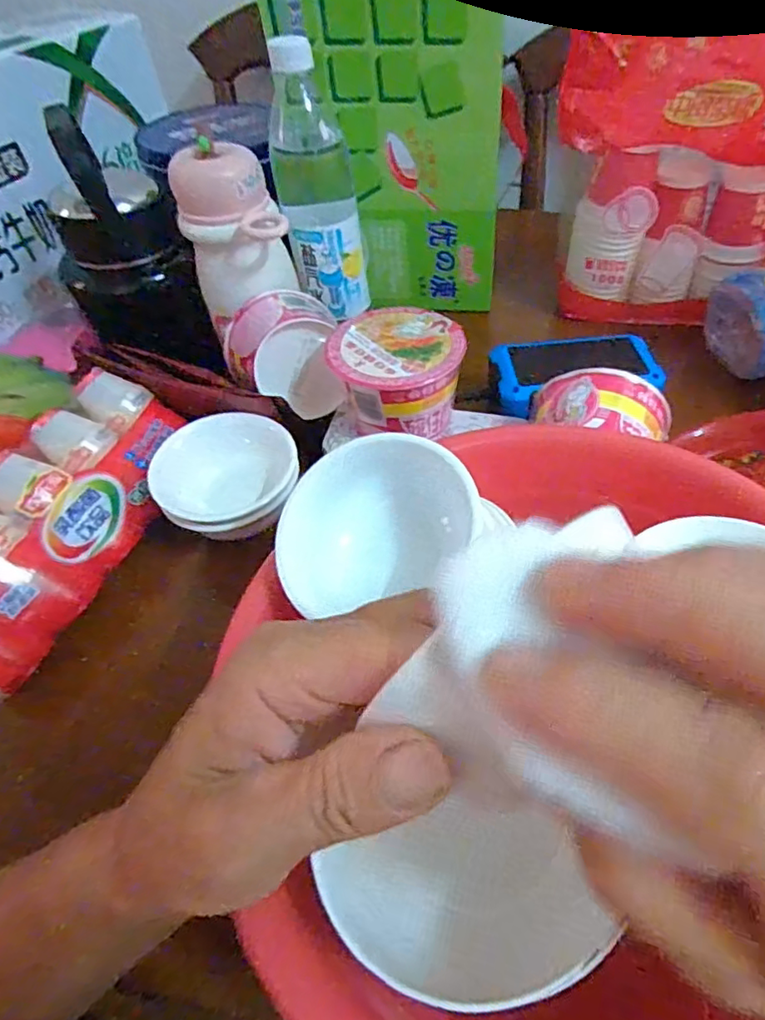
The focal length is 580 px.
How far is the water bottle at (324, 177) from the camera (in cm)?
49.4
